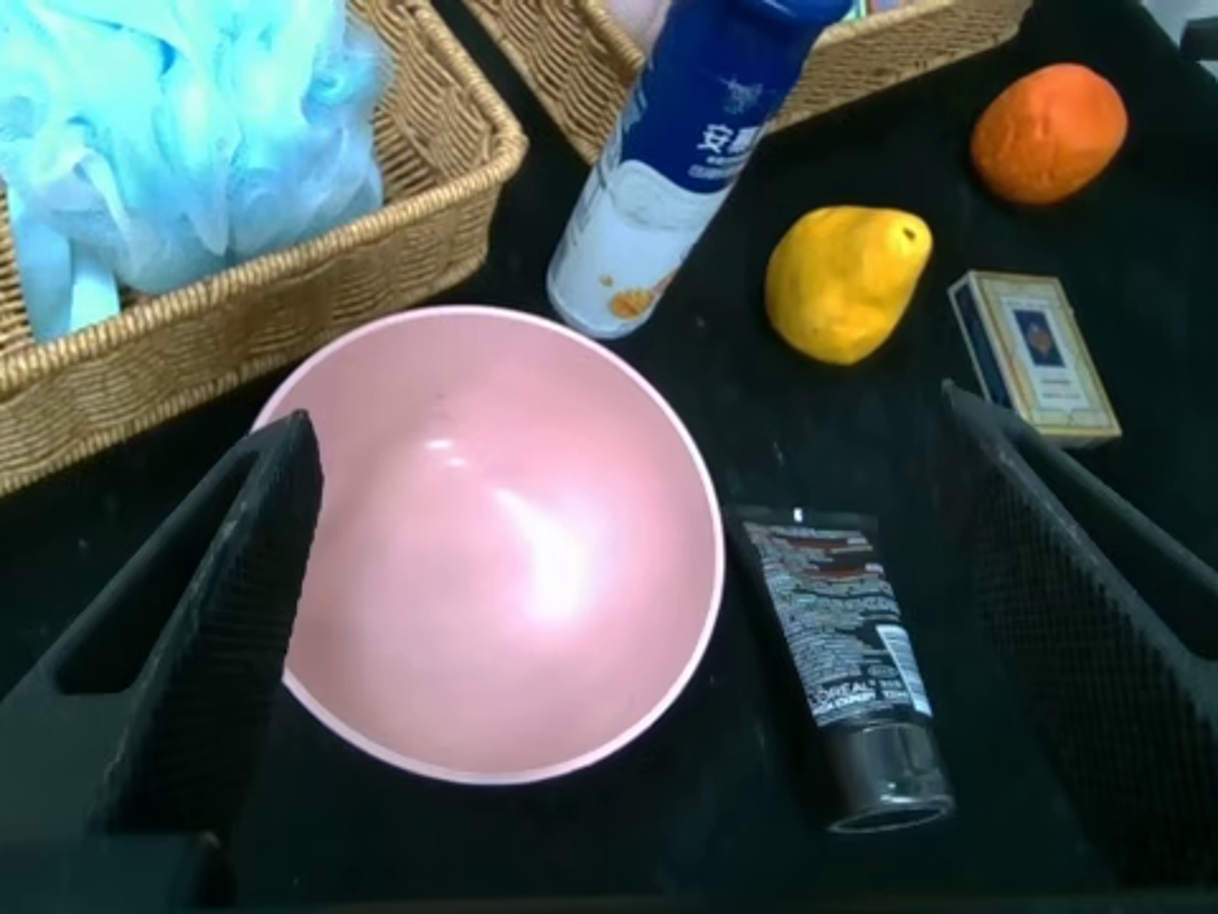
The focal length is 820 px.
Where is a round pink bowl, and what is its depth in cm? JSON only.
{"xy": [511, 595], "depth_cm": 29.8}
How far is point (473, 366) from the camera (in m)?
0.284
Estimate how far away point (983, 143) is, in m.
0.476
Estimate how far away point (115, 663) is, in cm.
8.0
